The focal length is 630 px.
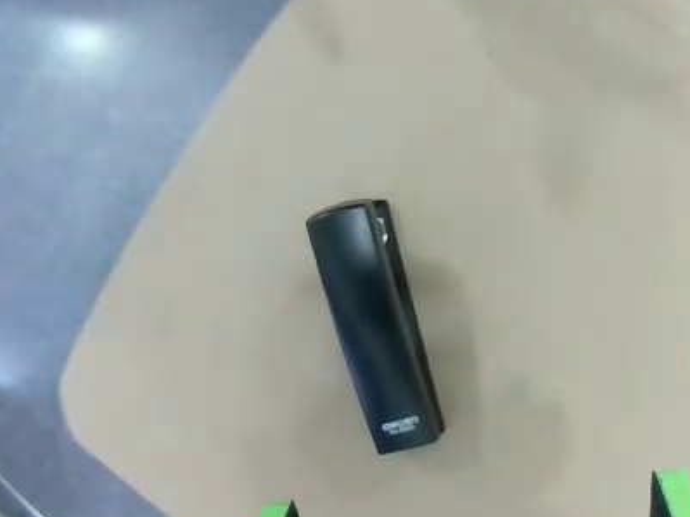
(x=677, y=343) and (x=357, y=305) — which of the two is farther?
(x=677, y=343)

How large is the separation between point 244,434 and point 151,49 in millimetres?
1273

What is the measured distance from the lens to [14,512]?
53.93 inches

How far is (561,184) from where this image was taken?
0.297 meters

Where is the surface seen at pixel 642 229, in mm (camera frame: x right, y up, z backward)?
(146, 17, -287)

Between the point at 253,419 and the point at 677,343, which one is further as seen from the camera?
the point at 253,419

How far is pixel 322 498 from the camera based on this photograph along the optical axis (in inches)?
12.12

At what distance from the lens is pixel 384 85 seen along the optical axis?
318 mm

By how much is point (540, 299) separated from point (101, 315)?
0.784ft

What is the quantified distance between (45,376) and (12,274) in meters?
0.265

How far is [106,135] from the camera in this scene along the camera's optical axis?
54.26 inches

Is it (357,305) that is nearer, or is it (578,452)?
(357,305)

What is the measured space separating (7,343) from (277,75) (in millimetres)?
1372

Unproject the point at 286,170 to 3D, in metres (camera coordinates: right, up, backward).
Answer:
(-0.031, 0.046, -0.324)

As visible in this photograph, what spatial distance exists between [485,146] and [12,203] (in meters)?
1.440

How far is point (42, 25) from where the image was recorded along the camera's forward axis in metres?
1.455

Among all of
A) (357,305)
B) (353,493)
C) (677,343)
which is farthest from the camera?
(353,493)

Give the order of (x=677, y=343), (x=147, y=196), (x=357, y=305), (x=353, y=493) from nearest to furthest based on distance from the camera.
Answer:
(x=357, y=305) < (x=677, y=343) < (x=353, y=493) < (x=147, y=196)

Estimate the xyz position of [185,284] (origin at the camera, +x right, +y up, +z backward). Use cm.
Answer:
(-8.6, -1.3, -33.0)

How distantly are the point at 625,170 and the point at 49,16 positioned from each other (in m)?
1.603

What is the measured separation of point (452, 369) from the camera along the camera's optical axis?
301 mm

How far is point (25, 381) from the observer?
1384mm

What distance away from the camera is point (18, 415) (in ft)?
4.536
